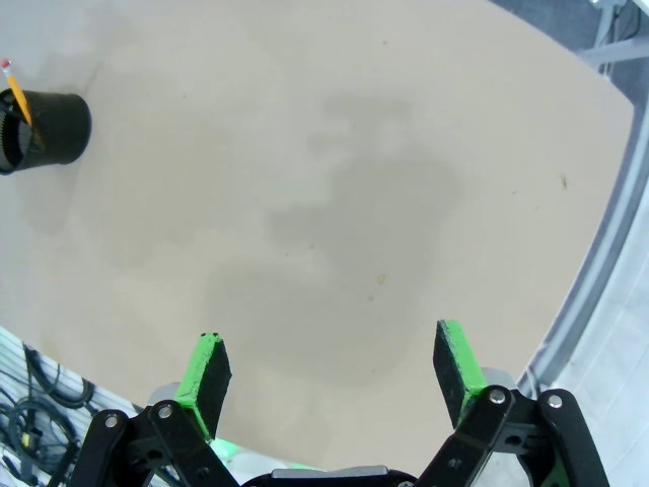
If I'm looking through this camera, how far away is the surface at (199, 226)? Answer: 35.1 centimeters.
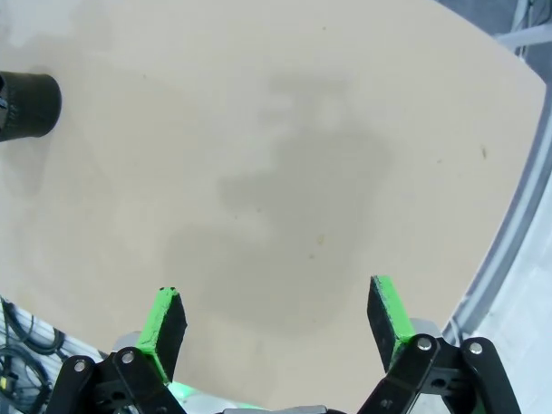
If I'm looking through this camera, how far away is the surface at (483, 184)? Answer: 34.8 centimeters.
